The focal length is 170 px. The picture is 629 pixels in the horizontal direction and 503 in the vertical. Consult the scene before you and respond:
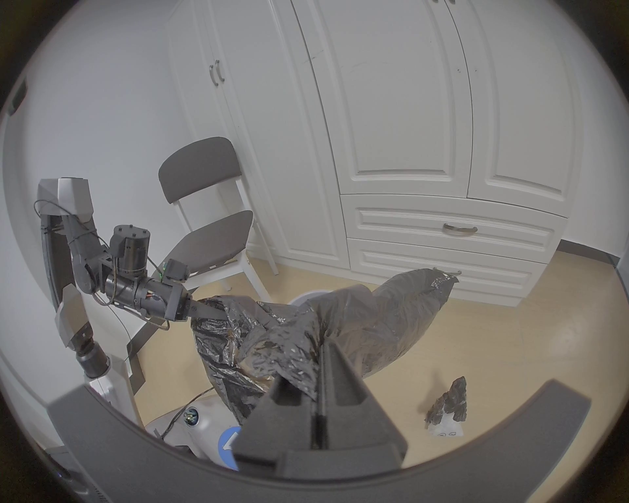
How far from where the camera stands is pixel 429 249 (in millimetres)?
522

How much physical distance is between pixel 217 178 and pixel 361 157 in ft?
1.93

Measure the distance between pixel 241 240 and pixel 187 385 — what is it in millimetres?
718

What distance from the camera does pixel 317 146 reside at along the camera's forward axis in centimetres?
49.4

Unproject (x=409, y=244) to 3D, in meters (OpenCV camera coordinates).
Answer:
(0.339, -0.025, 0.555)

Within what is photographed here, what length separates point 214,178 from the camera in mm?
630

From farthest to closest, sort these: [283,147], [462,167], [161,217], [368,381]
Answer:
1. [161,217]
2. [283,147]
3. [368,381]
4. [462,167]

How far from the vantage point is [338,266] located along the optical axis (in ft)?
2.65

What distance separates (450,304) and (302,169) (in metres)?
0.81

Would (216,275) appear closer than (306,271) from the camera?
Yes

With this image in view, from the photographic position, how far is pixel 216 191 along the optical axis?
2.963 feet

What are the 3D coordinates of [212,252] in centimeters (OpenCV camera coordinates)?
(-30.9, 0.3, 47.0)

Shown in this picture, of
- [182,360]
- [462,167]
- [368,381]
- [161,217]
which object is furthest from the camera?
[161,217]

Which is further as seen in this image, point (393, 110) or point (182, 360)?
point (182, 360)

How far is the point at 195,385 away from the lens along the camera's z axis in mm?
513

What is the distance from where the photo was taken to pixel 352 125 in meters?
0.41

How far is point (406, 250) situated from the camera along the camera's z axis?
57.5 centimetres

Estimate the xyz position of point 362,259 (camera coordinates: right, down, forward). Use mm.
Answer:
(206, 31, 706)

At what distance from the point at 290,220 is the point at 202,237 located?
1.255 feet

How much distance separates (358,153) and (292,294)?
2.276ft

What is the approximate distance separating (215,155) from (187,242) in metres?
0.38

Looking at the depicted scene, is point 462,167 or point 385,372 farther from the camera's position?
point 385,372

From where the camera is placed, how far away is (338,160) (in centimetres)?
49.4
